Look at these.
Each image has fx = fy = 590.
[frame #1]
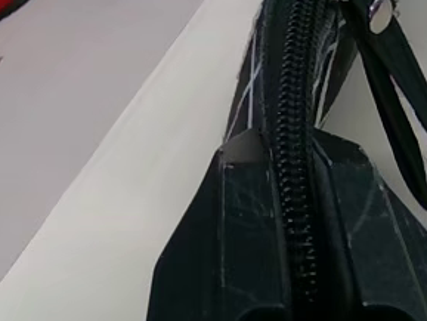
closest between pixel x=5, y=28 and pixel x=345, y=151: pixel x=345, y=151
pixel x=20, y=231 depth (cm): 28.8
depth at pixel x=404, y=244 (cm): 6.8
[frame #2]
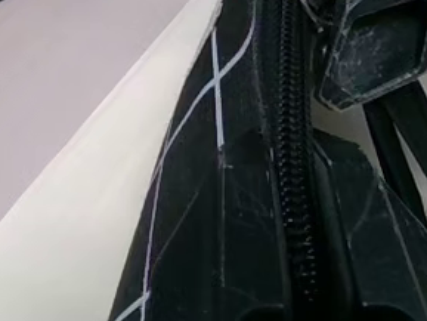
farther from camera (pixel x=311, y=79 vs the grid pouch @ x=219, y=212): pixel x=311, y=79
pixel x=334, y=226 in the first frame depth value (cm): 7.0
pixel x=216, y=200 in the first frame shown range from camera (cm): 7.3
